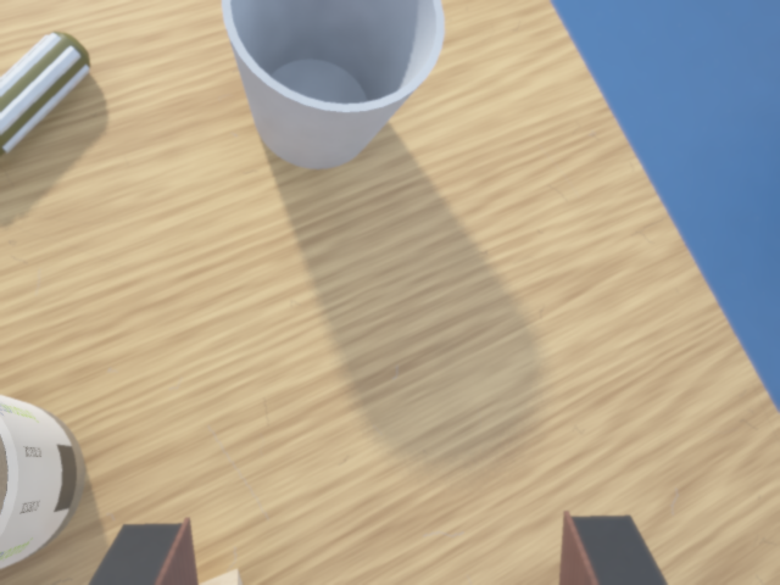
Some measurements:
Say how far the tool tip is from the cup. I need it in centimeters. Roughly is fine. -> Roughly 27 centimeters
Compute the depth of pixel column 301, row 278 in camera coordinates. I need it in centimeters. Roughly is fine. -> Roughly 30 centimeters
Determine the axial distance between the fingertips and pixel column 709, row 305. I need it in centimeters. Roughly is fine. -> Roughly 24 centimeters
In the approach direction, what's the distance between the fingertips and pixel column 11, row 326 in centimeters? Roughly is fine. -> Roughly 18 centimeters
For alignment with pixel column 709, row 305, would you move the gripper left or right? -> Right
